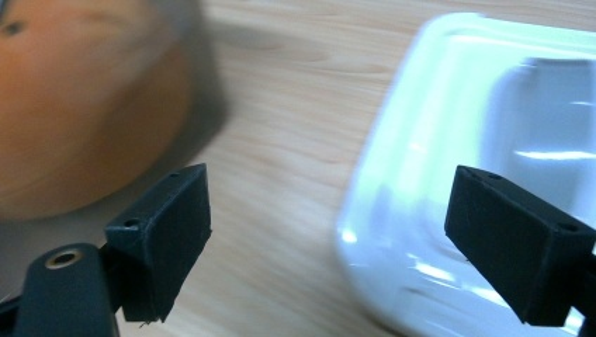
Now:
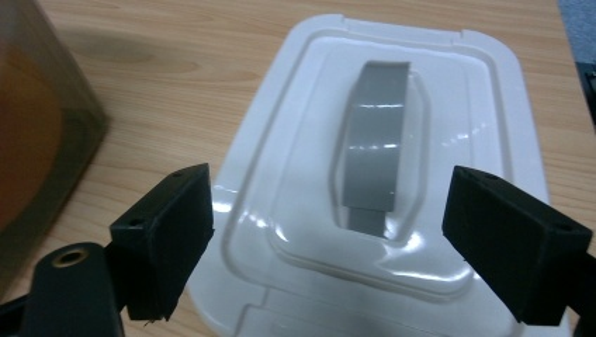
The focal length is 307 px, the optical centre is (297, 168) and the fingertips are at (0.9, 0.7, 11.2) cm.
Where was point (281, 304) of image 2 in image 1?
[437, 291]
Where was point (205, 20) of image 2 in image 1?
[330, 14]
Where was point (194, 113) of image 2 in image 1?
[326, 100]
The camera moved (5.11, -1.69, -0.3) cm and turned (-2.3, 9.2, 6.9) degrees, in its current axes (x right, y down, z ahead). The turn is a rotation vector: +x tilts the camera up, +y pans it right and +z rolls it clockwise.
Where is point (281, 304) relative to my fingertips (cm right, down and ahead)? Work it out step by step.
Match in image 1: (437, 291)
Lens distortion: small
Without the rotation = (437, 291) rotated by (2.3, -9.2, -6.9) degrees = (391, 257)
Shift in x = 391 - 281 = 110 px
Pixels from centre = 391 - 297 = 94 px
Depth = (focal length * move right - pixels from centre * move ahead) / shift = (307 * 5.11 - 94 * (-0.3)) / 110 = (1568.77 - (-28.2)) / 110 = 1596.97 / 110 = 14.5 cm
Right of the camera = (x - centre x) * depth / focal length = (281 - 297) * 14.5 / 307 = -0.8 cm
Down from the camera = (y - centre y) * depth / focal length = (304 - 168) * 14.5 / 307 = 6.4 cm
From the fingertips = (right, down, depth) - fingertips = (-0.8, 6.4, 14.5) - (0.9, 0.7, 11.2) = (-1.7, 5.7, 3.3) cm
Between the fingers? no
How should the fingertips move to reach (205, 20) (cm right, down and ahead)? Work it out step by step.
Match in image 1: (330, 14)
Lens distortion: small
Without the rotation = (330, 14) rotated by (2.3, -9.2, -6.9) degrees = (261, -2)
Shift in x = 261 - 205 = 56 px
Pixels from centre = 261 - 297 = -36 px
Depth = (focal length * move right - pixels from centre * move ahead) / shift = (307 * 5.11 - (-36) * (-0.3)) / 56 = (1568.77 - 10.8) / 56 = 1557.97 / 56 = 27.8 cm
Right of the camera ≈ -8.4 cm
Down from the camera ≈ -13.6 cm
From the fingertips = (right, down, depth) - fingertips = (-8.4, -13.6, 27.8) - (0.9, 0.7, 11.2) = (-9.3, -14.3, 16.6) cm
Between the fingers? no
